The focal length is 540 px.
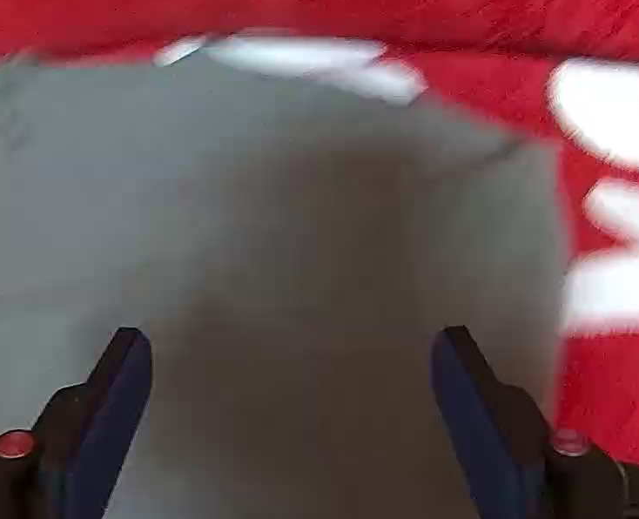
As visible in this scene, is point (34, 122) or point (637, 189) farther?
point (34, 122)

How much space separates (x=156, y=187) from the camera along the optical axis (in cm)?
19.3

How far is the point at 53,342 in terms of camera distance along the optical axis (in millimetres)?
165

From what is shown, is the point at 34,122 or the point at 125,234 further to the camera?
the point at 34,122

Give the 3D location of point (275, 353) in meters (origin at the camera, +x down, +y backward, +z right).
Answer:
(0.028, -0.156, -0.013)

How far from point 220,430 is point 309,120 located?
116mm

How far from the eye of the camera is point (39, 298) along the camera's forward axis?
6.86 inches

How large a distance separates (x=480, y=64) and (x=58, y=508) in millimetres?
207

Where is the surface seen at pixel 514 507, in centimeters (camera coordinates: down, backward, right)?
(3.8, -7.2, 3.0)

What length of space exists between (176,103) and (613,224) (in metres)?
0.18

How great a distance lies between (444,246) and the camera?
167 mm

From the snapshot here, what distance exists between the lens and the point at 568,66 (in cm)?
19.5

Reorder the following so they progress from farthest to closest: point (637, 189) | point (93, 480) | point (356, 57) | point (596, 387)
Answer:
point (356, 57) → point (637, 189) → point (596, 387) → point (93, 480)

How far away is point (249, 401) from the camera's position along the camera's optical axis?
15.0cm

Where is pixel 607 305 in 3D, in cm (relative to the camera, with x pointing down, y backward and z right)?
(1.7, -16.2, 9.7)

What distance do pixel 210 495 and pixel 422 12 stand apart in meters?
0.19

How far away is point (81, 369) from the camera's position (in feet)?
0.52

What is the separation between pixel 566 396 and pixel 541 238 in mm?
52

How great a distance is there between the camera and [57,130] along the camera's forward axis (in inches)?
8.59

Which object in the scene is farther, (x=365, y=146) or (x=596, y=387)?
(x=365, y=146)

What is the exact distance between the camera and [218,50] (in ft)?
0.73

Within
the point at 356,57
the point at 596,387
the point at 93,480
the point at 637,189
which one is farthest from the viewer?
the point at 356,57
